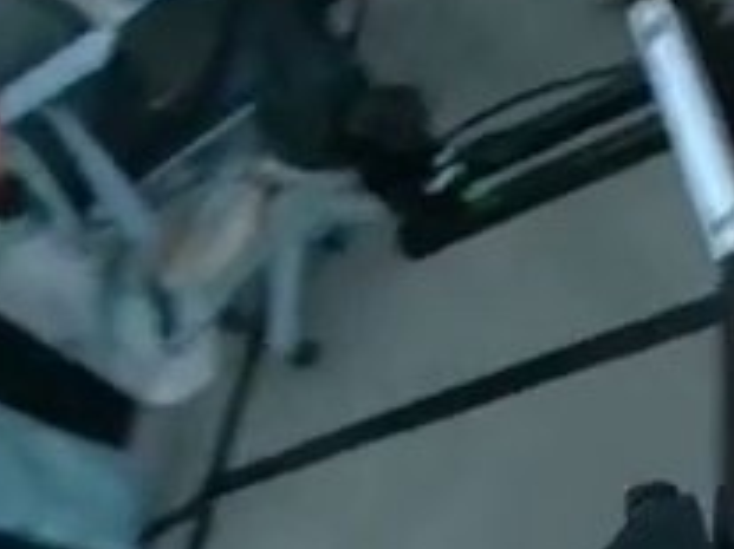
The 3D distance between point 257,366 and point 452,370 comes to 2 ft.
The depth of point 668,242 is 6 ft.
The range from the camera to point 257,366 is 9 ft.
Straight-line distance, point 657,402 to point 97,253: 5 ft.
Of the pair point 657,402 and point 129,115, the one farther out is point 129,115.
